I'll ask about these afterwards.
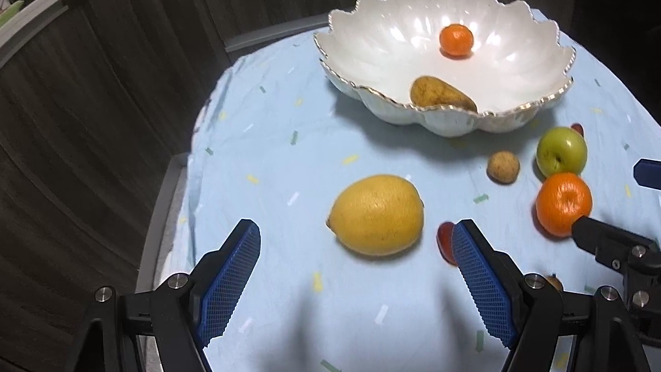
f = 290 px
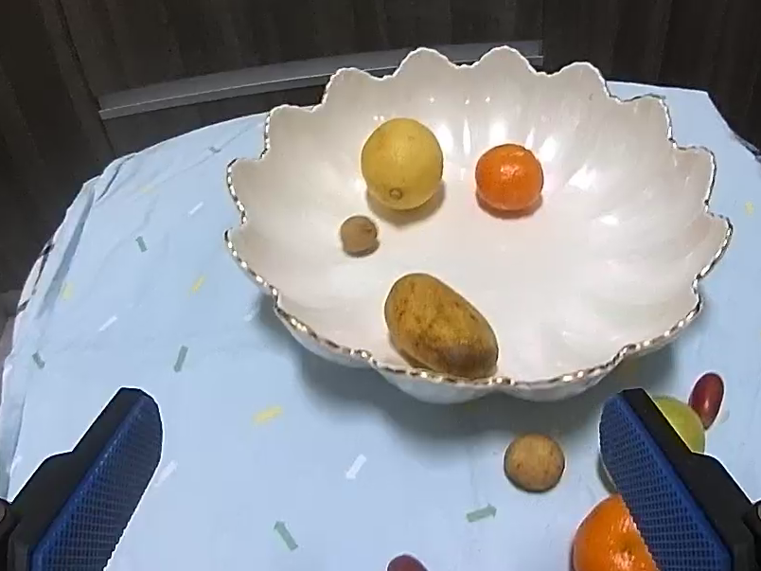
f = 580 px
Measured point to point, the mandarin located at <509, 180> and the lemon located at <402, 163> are 6.8 centimetres apart.
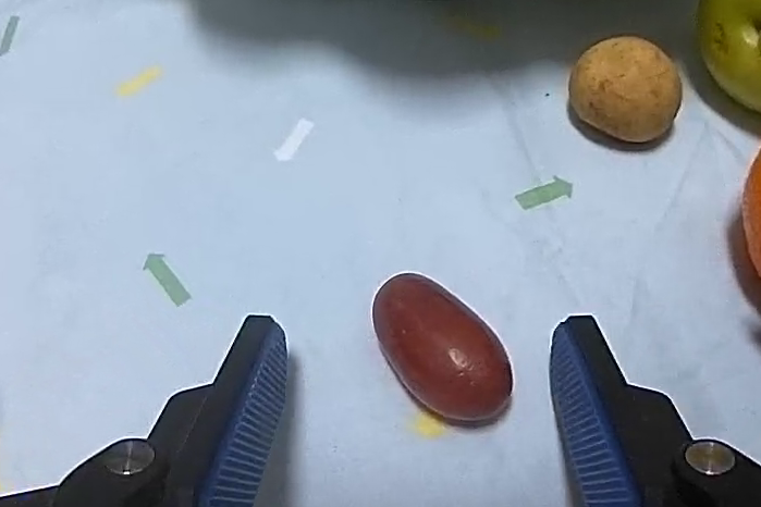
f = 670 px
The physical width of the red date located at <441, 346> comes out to 1.9 centimetres.
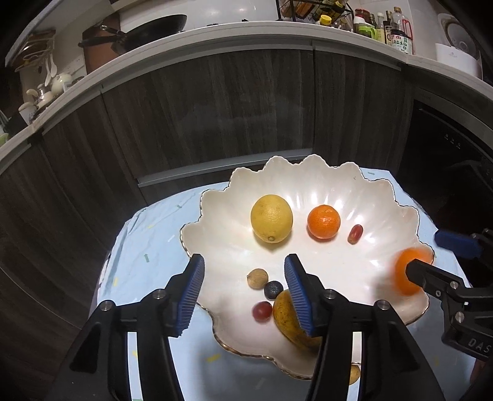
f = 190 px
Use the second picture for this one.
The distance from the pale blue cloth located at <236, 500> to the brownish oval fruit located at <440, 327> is 12.7 centimetres.
